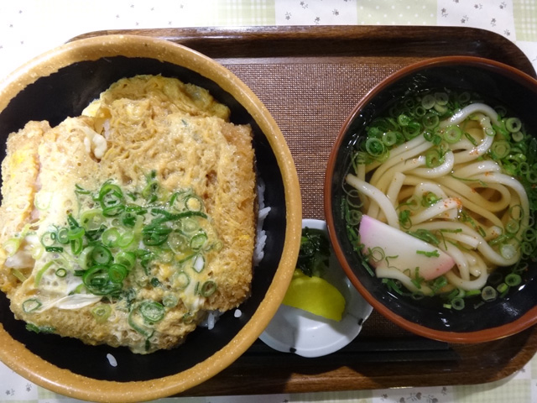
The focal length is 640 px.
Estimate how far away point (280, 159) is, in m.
0.35
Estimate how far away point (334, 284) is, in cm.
41.9
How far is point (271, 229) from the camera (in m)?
0.38
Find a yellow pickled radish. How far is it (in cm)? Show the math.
Pixel: (315, 296)
Edge pixels: (289, 285), (344, 309)
Size in the image = √((344 - 289)² + (309 - 285)²) = 60 px
True size ≈ 3.8 cm
Depth = focal length × true size / size in the image = 640 × 3.8 / 60 = 40.5 cm
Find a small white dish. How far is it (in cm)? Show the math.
Pixel: (316, 327)
Edge pixels: (291, 352), (348, 280)
Size in the image = √((348 - 291)² + (352 - 280)²) = 92 px
True size ≈ 5.9 cm
Depth = focal length × true size / size in the image = 640 × 5.9 / 92 = 41.0 cm
